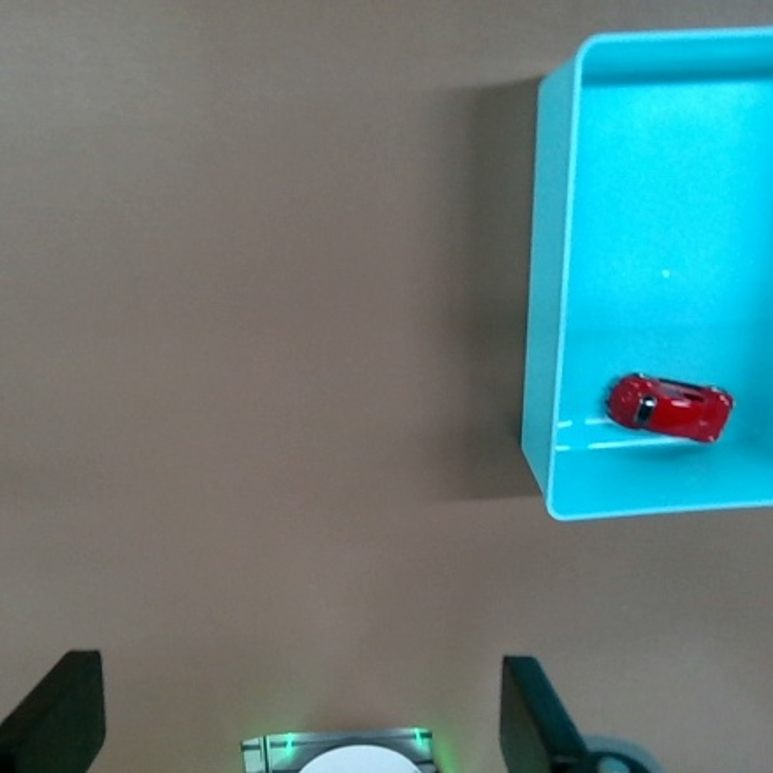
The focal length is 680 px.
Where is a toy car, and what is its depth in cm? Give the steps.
Pixel: (642, 403)
Opposite edges: (610, 395), (727, 418)
Size in pixels = sqrt((727 - 610)**2 + (418 - 395)**2) = 119 px
True size ~ 9.4 cm
Distance = focal length * true size / size in pixels = 680 * 9.4 / 119 = 53.7 cm
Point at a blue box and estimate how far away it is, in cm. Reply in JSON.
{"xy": [721, 245], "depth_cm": 51.9}
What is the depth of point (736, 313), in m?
0.537
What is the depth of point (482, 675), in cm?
65.8
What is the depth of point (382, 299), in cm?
52.0
